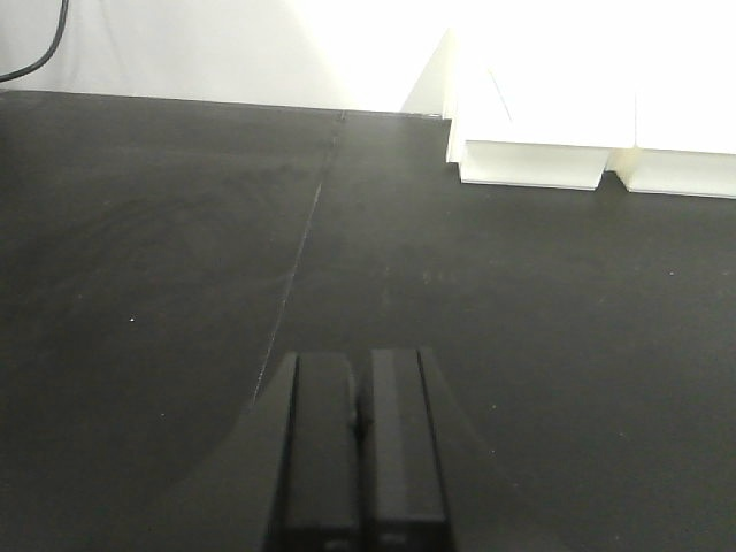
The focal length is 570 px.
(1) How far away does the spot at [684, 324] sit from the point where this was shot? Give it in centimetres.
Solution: It's roughly 38.6 centimetres from the lens.
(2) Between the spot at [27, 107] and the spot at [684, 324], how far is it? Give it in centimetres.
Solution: Straight line: 71.9 centimetres.
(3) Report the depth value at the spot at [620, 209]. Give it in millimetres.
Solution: Around 515 millimetres.
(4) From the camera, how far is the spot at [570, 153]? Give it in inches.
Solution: Roughly 20.3 inches from the viewpoint.
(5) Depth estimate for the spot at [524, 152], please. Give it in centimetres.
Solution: About 52.2 centimetres from the camera.
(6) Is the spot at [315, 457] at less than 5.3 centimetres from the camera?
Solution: no
